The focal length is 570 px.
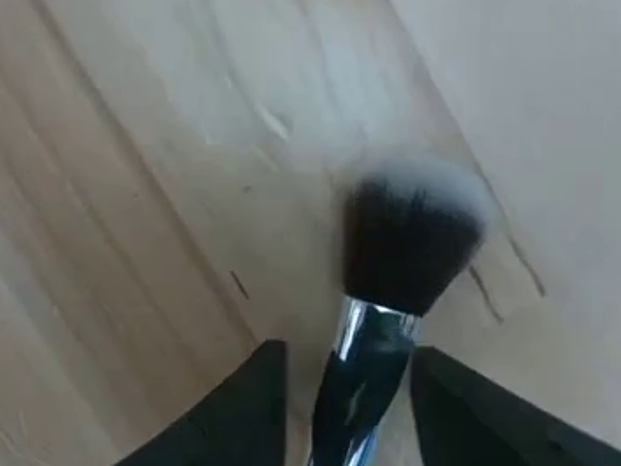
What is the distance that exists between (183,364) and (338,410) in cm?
2.9

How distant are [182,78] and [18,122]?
0.093 ft

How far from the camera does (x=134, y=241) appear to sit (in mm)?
99

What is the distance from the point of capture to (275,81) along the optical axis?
99 mm

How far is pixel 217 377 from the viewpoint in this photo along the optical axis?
4.00 inches

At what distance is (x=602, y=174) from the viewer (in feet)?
0.350

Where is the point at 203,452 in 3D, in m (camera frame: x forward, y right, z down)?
(0.064, -0.012, 0.025)

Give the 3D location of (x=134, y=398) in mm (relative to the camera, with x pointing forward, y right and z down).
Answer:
(100, -32, 30)

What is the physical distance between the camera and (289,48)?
9.9 centimetres

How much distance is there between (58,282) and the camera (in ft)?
0.320

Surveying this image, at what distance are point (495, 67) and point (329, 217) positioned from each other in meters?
0.039

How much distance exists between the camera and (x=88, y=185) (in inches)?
3.83

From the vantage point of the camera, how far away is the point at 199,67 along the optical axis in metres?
0.098

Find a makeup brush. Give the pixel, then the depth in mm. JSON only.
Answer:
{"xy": [386, 306], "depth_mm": 100}

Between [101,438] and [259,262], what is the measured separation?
0.043 m
